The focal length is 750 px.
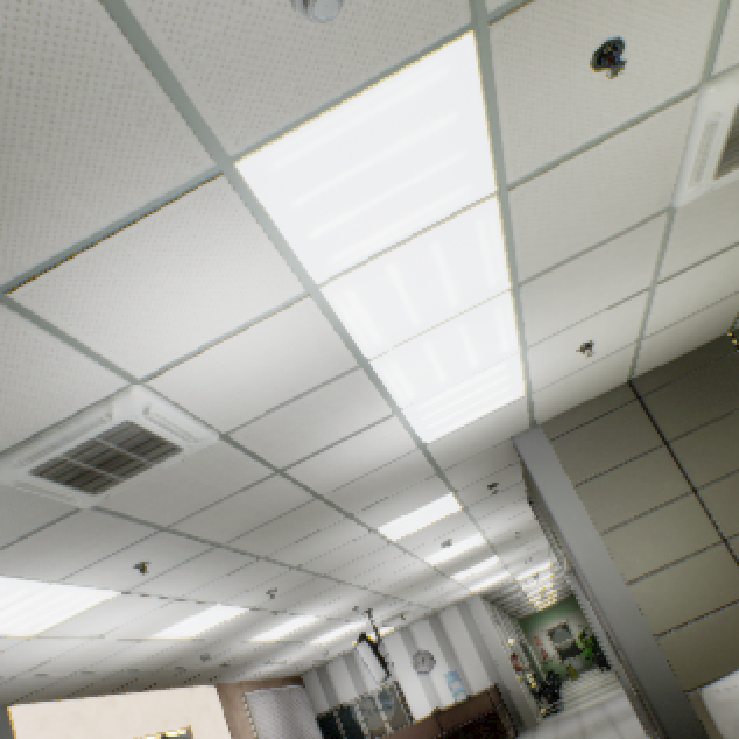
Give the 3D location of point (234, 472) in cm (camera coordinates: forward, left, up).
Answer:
(521, 96, -75)

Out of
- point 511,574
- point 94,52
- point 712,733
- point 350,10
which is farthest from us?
point 511,574

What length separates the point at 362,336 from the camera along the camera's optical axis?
4.27m

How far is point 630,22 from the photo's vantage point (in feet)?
9.87

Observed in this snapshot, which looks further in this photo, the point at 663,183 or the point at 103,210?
the point at 663,183

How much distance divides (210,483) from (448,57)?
11.2 ft

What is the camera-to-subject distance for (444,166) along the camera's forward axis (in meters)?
3.28

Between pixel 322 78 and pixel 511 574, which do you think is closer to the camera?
pixel 322 78

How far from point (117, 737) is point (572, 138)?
1037cm

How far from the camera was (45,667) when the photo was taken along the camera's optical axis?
7.76m

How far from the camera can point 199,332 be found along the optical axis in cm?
358

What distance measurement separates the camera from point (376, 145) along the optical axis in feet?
9.85

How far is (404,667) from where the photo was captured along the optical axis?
59.0 feet

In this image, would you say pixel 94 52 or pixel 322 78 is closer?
pixel 94 52

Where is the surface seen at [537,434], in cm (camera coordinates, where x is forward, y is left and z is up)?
(717, -161, -66)

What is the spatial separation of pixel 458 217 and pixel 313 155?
0.99 metres

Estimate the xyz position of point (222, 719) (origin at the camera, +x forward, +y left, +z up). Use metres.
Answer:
(13.46, 2.79, -6.66)

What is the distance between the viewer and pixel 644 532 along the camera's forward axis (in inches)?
262

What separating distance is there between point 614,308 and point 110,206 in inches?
151

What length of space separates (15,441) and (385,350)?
211 cm

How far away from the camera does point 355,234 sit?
3432 mm

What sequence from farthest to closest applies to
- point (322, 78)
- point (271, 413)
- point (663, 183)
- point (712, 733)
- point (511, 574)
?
point (511, 574) > point (712, 733) > point (271, 413) > point (663, 183) > point (322, 78)

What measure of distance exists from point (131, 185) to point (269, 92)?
1.88 feet
